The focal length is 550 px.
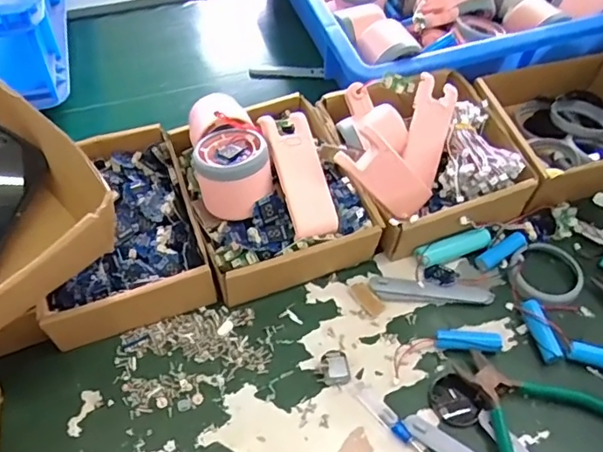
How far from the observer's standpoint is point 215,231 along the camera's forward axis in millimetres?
447

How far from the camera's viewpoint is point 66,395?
0.405 meters

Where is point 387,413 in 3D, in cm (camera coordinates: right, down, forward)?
(6.1, 13.3, 39.7)

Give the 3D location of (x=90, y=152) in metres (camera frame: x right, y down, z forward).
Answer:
(-0.190, -0.066, 0.488)

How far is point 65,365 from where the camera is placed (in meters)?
0.421

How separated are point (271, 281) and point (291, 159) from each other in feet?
0.336

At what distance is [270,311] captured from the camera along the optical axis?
0.451 metres

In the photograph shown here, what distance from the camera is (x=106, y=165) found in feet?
1.578

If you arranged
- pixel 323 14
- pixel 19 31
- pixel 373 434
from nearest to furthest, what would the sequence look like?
pixel 373 434
pixel 19 31
pixel 323 14

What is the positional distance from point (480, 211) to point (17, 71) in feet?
1.503

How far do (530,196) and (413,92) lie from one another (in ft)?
0.447

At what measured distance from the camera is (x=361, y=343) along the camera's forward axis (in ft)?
1.429

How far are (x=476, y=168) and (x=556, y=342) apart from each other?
0.151m

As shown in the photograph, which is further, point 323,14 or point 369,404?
point 323,14

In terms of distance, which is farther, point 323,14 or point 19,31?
point 323,14

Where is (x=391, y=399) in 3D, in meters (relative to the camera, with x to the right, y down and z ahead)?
(0.066, 0.128, 0.410)

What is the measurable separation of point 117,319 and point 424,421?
242 millimetres

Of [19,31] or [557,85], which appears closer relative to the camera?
[19,31]

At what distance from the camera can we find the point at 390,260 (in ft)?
1.578

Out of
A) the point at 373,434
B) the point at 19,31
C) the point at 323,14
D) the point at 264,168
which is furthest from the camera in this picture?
the point at 323,14

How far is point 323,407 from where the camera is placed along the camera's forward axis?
0.404 metres

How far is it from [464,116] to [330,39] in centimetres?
15.7

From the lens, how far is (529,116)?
57.1 cm
